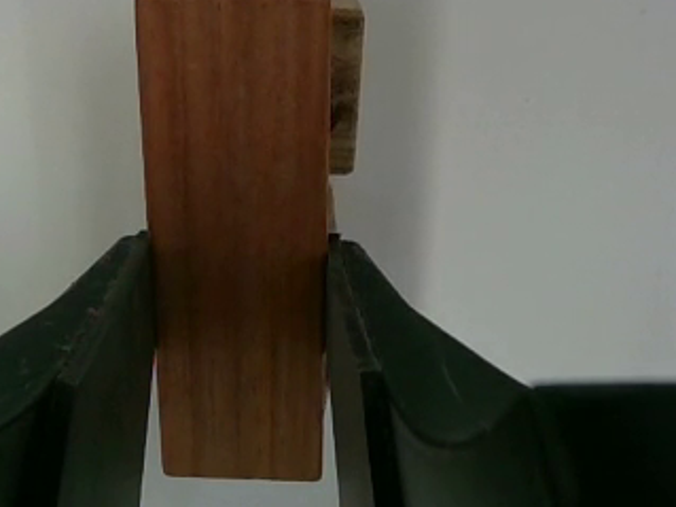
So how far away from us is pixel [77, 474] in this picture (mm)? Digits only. 91
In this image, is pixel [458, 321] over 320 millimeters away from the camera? Nope.
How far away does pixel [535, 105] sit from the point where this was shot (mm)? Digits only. 204
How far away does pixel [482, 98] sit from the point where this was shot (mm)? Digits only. 202
